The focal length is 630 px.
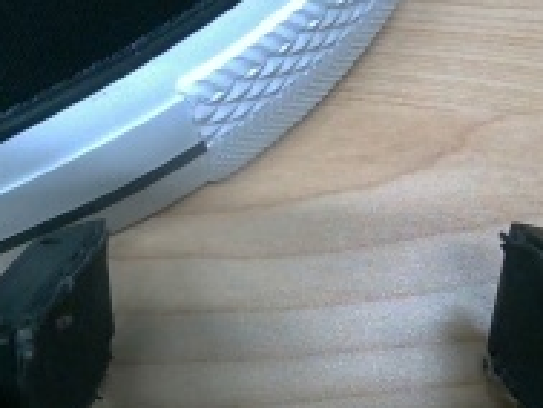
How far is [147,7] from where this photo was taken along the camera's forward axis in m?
0.10

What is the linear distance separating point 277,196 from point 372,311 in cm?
2.9

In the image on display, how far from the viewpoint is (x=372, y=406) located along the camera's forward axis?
0.10 meters

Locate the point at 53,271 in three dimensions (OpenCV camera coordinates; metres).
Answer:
(-0.027, 0.008, 0.075)

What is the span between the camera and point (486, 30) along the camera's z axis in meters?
0.15

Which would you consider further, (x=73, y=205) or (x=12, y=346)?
(x=73, y=205)

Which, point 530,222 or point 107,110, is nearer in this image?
point 107,110

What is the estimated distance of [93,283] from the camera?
81 mm

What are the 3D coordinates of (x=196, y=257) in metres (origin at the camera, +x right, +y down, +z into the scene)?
(-0.014, 0.010, 0.114)

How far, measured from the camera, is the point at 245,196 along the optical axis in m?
0.12

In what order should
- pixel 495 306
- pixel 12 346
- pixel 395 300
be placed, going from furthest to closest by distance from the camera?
pixel 395 300 > pixel 495 306 > pixel 12 346

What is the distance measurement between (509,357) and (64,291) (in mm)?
63

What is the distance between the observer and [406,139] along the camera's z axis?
0.428 ft

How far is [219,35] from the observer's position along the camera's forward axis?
10.6cm

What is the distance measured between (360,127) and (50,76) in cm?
6.4

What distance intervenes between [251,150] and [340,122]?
2.2cm

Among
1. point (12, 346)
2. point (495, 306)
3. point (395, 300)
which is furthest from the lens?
point (395, 300)

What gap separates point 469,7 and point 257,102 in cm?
6.8

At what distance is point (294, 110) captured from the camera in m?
0.12

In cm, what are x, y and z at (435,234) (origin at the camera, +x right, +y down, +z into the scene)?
(3.0, 0.6, 11.9)

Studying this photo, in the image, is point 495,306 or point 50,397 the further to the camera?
point 495,306

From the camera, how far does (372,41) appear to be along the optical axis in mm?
145
